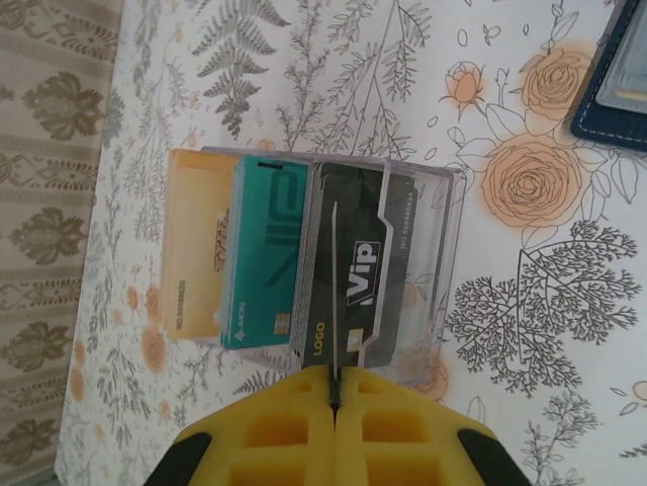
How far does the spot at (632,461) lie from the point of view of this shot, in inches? Around 5.9in
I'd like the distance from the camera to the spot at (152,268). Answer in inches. Around 13.8in
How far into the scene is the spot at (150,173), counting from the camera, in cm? Around 34.7cm
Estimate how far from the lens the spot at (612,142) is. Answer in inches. Around 5.8in
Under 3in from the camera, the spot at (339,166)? No
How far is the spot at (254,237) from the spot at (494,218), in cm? Around 11.0cm
